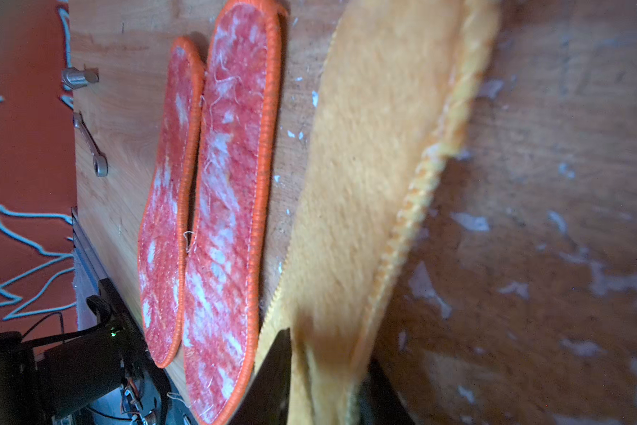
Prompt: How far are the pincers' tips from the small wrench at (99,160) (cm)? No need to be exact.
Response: 33cm

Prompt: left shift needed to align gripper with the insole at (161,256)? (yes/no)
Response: yes

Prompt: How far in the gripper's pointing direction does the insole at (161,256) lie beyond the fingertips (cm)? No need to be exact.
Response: 9cm

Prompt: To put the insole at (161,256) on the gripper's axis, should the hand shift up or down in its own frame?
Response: down

